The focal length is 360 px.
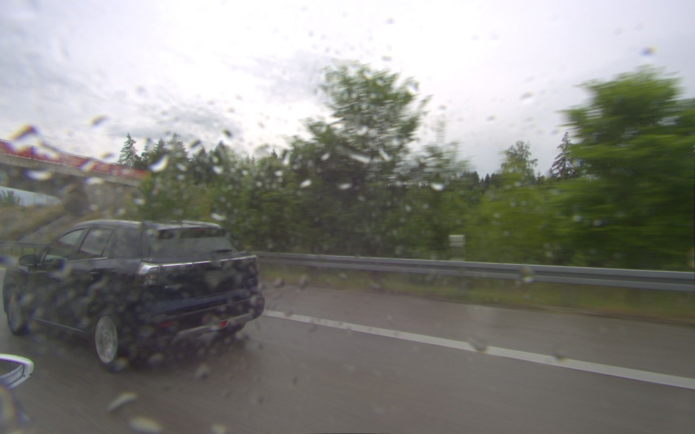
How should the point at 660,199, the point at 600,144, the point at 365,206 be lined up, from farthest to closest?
the point at 365,206, the point at 600,144, the point at 660,199

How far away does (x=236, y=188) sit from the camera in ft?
56.4

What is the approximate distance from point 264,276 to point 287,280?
30 centimetres

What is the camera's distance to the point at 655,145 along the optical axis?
314 inches

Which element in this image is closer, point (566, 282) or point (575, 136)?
point (566, 282)

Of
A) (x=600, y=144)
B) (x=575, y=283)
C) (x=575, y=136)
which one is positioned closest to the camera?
(x=575, y=283)

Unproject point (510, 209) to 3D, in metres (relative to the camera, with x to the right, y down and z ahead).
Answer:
(4.73, -0.39, 10.33)

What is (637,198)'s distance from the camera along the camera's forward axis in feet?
26.1

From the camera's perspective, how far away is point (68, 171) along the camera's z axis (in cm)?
3137

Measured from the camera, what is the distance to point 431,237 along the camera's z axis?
12.0 m

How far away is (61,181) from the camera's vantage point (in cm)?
3277

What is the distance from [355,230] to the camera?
11.1 m

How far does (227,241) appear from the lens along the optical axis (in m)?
2.84

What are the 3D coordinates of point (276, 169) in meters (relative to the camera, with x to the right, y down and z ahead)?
(-3.14, -2.30, 15.62)

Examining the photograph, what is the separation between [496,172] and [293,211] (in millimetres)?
7895

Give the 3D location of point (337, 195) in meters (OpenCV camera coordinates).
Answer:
(-0.35, -0.92, 12.13)

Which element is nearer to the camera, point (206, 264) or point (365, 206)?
point (206, 264)

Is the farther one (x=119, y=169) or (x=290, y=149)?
(x=119, y=169)

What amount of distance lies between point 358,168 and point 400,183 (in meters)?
1.50

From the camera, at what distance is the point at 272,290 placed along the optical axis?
3.19 meters

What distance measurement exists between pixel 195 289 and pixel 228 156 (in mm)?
15298

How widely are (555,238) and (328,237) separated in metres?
7.79

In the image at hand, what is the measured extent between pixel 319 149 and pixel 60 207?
39944mm
